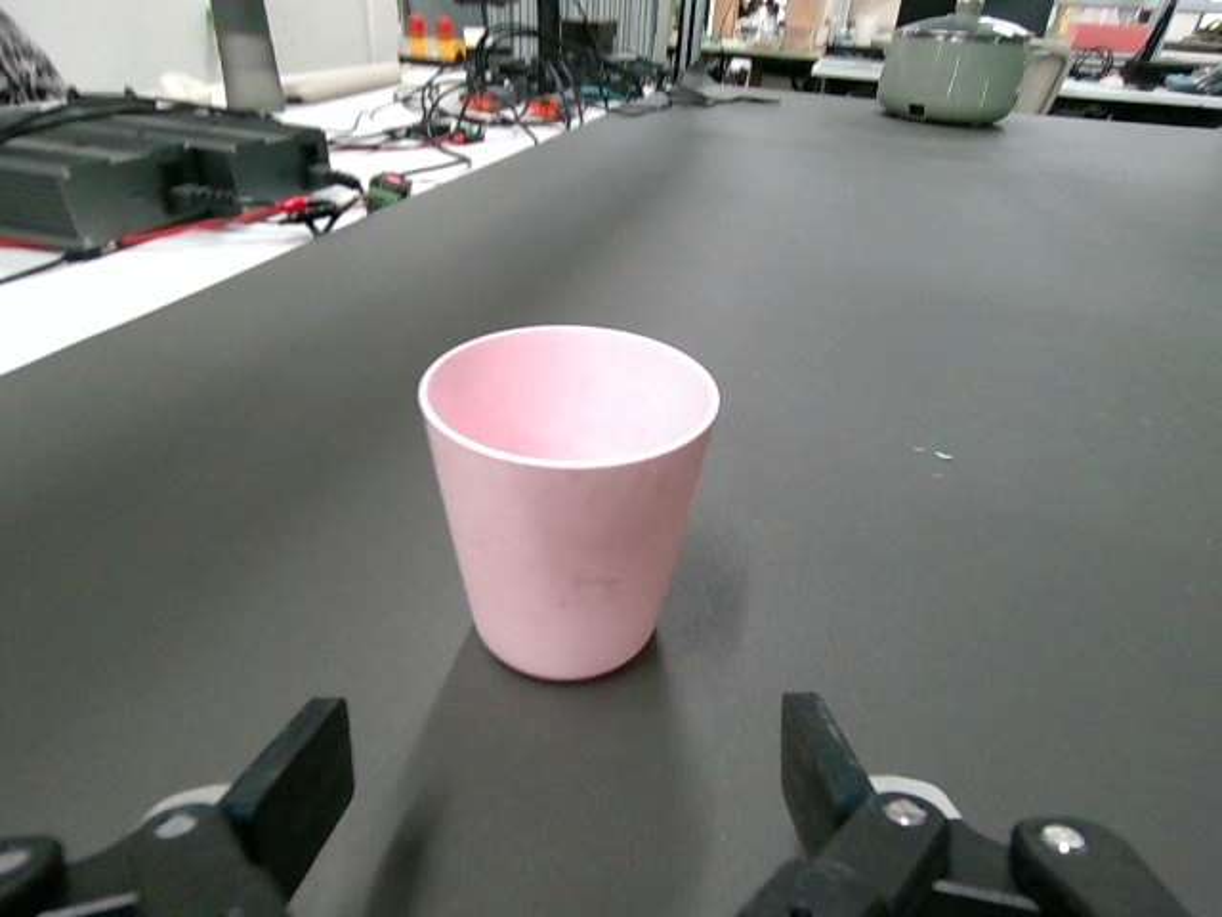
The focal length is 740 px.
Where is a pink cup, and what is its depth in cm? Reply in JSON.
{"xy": [569, 430], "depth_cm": 23.0}
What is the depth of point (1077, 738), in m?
0.203
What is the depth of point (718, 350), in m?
0.417
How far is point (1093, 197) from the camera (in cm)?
83.5
